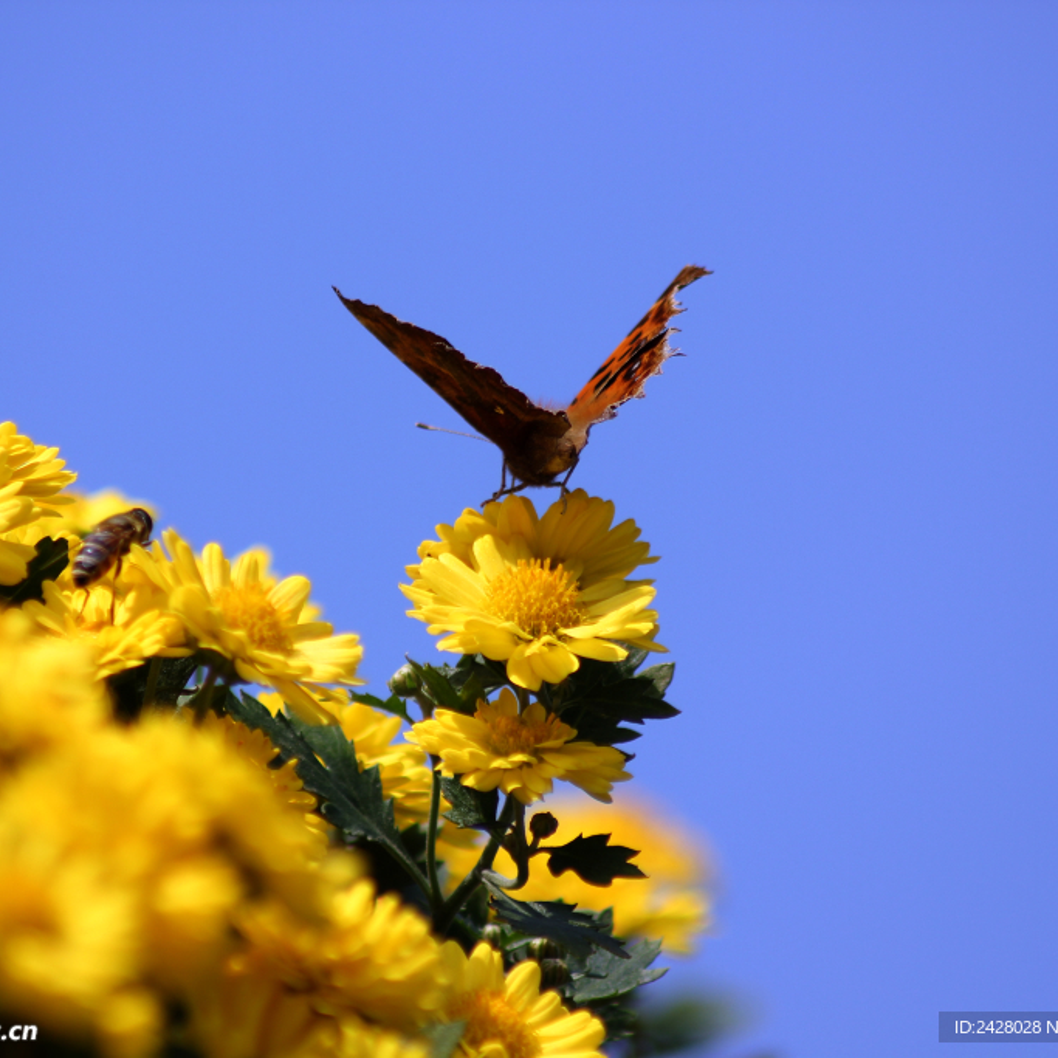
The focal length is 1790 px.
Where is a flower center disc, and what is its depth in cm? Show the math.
Location: (538, 598)
Edges: (488, 589), (584, 611)
Span in pixels = sqrt((584 - 488)**2 + (611 - 589)**2) = 98 px
Actual span ~ 1.4 cm
Depth = focal length * actual span / span in pixels = 1790 * 1.4 / 98 = 25.6 cm
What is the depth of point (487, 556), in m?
0.26
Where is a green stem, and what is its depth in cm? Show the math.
Location: (432, 840)
Edges: (431, 906), (436, 756)
Span in pixels = sqrt((436 - 431)**2 + (906 - 756)**2) = 150 px
Actual span ~ 2.1 cm
Depth = focal length * actual span / span in pixels = 1790 * 2.1 / 150 = 25.1 cm
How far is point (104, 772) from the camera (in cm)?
15.2
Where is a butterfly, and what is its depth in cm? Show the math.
Location: (516, 411)
Edges: (380, 341), (656, 374)
Span in pixels = sqrt((656 - 380)**2 + (374 - 341)**2) = 278 px
Actual span ~ 4.2 cm
Depth = focal length * actual span / span in pixels = 1790 * 4.2 / 278 = 27.0 cm
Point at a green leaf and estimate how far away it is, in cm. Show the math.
Location: (330, 776)
Edges: (230, 691), (425, 875)
Span in pixels = sqrt((425 - 230)**2 + (875 - 691)**2) = 268 px
Actual span ~ 3.6 cm
Depth = focal length * actual span / span in pixels = 1790 * 3.6 / 268 = 24.0 cm
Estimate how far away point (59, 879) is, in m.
0.15
